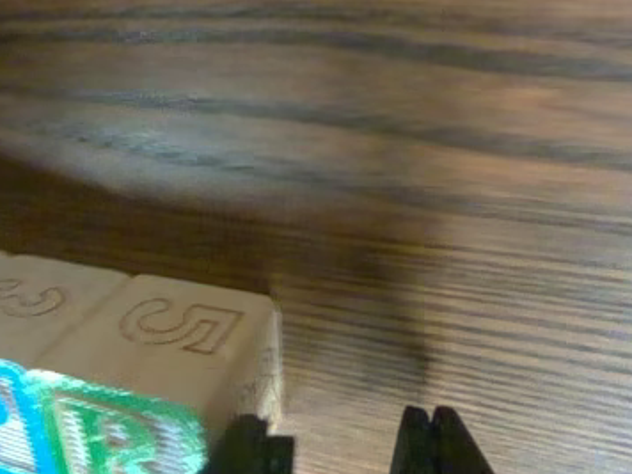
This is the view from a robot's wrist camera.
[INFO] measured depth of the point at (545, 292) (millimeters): 89
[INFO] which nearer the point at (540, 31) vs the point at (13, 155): point at (540, 31)
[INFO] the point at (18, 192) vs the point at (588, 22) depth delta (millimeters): 40
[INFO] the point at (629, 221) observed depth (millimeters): 81
